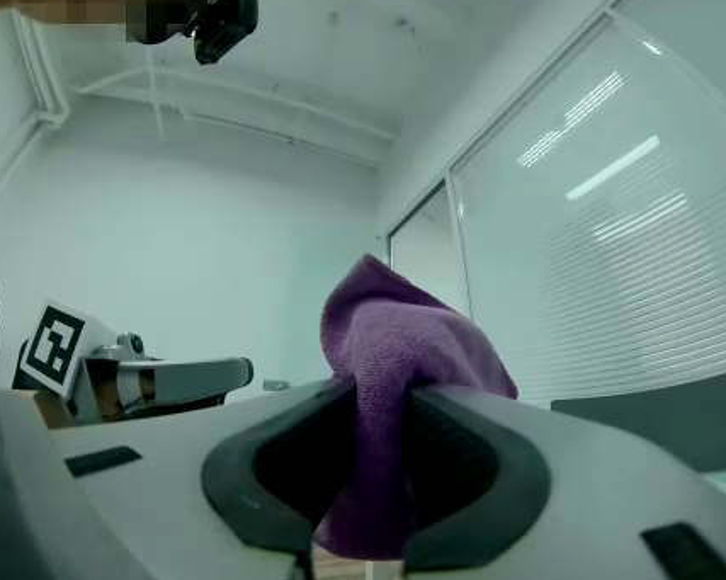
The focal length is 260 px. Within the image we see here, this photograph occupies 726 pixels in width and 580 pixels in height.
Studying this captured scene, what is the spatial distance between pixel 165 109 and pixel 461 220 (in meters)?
3.07

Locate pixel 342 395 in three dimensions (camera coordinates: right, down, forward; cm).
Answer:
(-0.8, 4.0, 9.6)

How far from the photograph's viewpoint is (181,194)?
1.87 metres

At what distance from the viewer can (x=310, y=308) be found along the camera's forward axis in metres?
1.96

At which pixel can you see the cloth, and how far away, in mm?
[400,344], 107 mm

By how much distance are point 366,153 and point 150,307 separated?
7.968 feet

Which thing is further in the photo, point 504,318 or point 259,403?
point 504,318

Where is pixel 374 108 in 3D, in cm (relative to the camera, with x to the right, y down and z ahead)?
(10.2, -181.0, 217.0)

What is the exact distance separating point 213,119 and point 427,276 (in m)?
2.42

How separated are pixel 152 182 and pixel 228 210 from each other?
79.2 centimetres

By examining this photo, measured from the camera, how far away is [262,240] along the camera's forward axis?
2.01 metres

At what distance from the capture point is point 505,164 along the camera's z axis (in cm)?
106.2

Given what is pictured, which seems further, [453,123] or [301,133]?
[301,133]

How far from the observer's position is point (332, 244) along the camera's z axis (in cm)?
216.5

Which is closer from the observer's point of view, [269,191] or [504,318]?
[504,318]

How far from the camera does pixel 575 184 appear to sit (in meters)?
0.73

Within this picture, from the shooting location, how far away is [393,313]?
12.1cm

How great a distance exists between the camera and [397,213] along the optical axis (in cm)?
203.3
